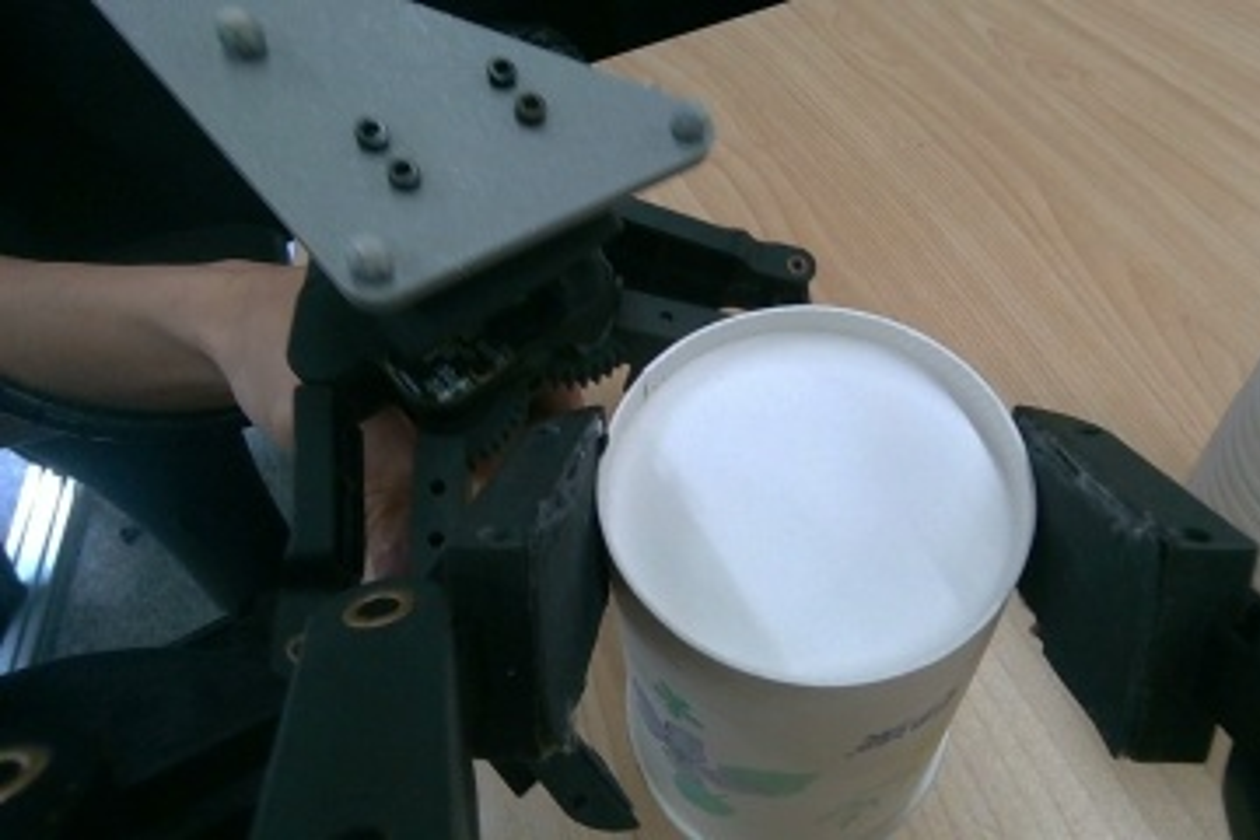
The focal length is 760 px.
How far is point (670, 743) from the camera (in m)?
0.11
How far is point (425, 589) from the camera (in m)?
0.07
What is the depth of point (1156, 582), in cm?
7.0
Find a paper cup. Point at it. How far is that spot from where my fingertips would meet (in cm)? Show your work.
Where the fingertips would meet: at (800, 463), depth ~ 11.2 cm
Paper cup: at (817, 498), depth ~ 9.1 cm
Ahead = object depth - fingertip depth = 9.1 - 11.2 = -2.1 cm
Right of the fingertips ~ 0.0 cm
Down from the fingertips ~ 0.3 cm
Straight-line distance = sqrt(ahead**2 + right**2 + down**2) = sqrt((-2.1)**2 + 0.0**2 + 0.3**2) = 2.1 cm
